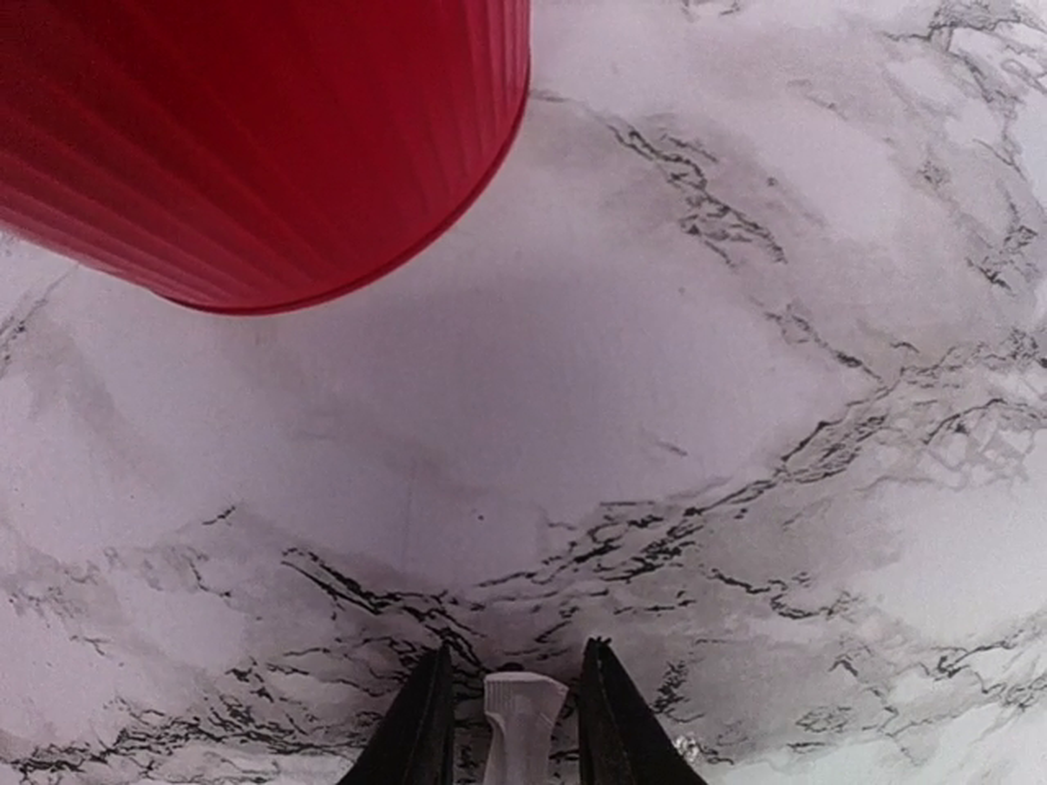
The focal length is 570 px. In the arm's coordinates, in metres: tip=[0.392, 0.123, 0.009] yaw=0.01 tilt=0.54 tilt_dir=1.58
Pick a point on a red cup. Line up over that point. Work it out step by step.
Red cup: pixel (238, 156)
Going straight down, the gripper lands at: (516, 673)
Offset right in the image ≈ -0.031 m
Offset up in the image ≈ 0.074 m
Image right, in the arm's axes = (cos(yaw), sin(yaw)) = (cos(0.01), sin(0.01)) = (1.000, 0.010)
Image up, in the arm's axes = (-sin(yaw), cos(yaw)) = (-0.010, 1.000)
Move = offset right × image right + offset up × image up = -0.031 × (1.000, 0.010) + 0.074 × (-0.010, 1.000) = (-0.032, 0.074) m
Goal = tip + move = (0.392, 0.123) + (-0.032, 0.074) = (0.360, 0.197) m
Distance to move = √((-0.032)² + 0.074²) = 0.081 m
Lined up before moving (within 0.02 m)? 0.081 ≥ 0.02, so no
